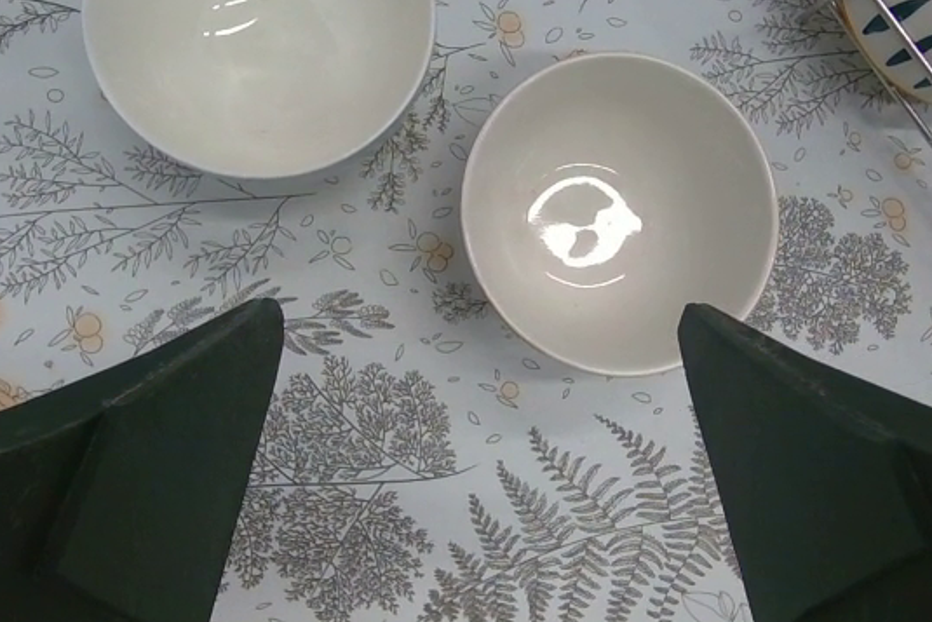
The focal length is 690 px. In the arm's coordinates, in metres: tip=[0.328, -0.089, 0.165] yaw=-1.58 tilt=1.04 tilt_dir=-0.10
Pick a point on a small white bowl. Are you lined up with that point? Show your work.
Small white bowl: pixel (258, 7)
Going straight down, the gripper lands at: (432, 332)
Gap right in the picture ≈ -0.075 m
Gap up in the picture ≈ 0.131 m
Picture right, in the arm's axes = (cos(yaw), sin(yaw)) = (cos(-1.58), sin(-1.58)) = (-0.009, -1.000)
Picture up, in the arm's axes = (-sin(yaw), cos(yaw)) = (1.000, -0.009)
Move = gap right × picture right + gap up × picture up = -0.075 × (-0.009, -1.000) + 0.131 × (1.000, -0.009) = (0.132, 0.074) m
Target = tip + move = (0.328, -0.089) + (0.132, 0.074) = (0.460, -0.015) m
Distance to move = √(0.132² + 0.074²) = 0.151 m
Lined up (within 0.02 m)? 0.151 ≥ 0.02, so no
